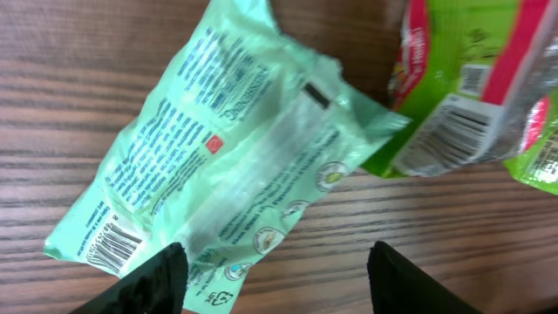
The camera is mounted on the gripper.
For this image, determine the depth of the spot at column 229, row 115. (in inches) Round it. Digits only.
4

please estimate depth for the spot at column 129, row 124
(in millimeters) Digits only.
106

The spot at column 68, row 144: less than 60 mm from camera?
no

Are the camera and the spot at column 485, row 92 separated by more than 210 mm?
no

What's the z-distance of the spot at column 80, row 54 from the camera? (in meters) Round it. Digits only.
0.09

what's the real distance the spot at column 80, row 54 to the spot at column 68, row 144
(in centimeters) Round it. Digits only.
3

